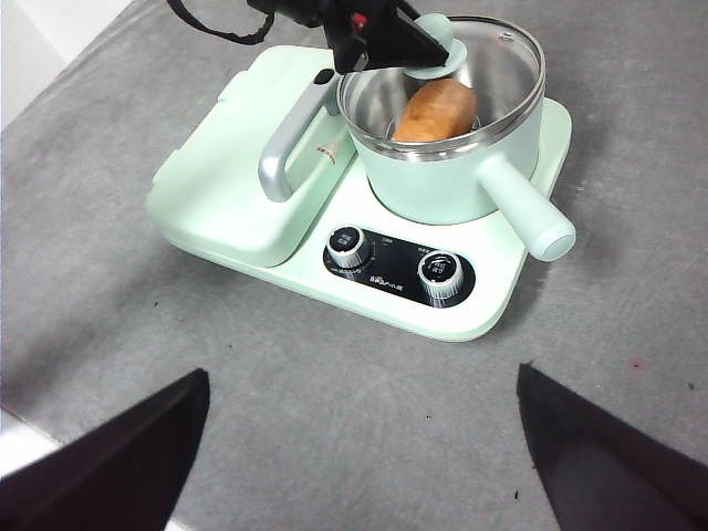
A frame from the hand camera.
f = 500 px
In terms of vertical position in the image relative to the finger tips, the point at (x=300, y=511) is further down.
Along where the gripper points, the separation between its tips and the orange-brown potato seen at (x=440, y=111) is 29 centimeters.
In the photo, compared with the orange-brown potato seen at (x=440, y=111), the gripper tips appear lower.
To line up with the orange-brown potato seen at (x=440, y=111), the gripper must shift right.
